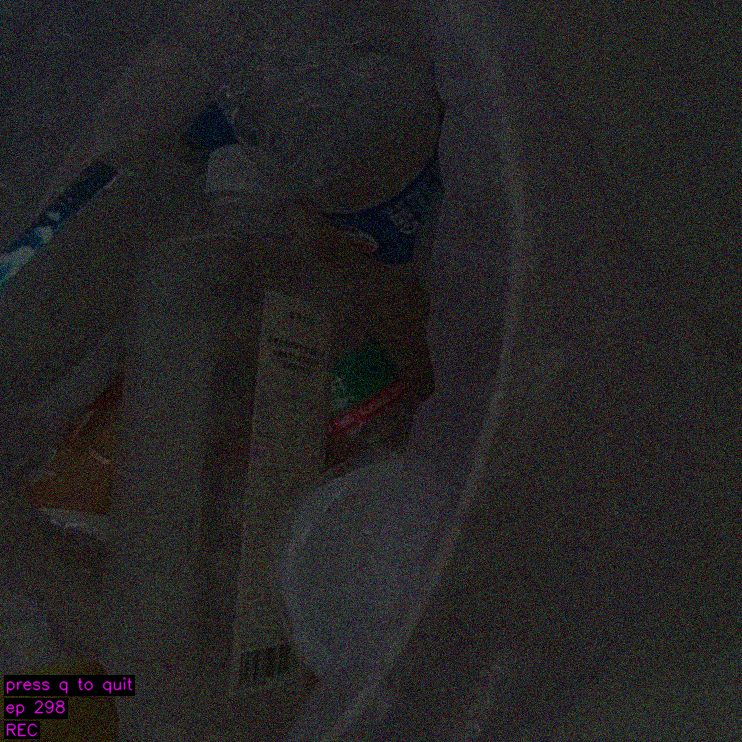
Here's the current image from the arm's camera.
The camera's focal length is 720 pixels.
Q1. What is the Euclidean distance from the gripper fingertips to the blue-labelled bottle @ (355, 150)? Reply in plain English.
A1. 160 millimeters, roughly.

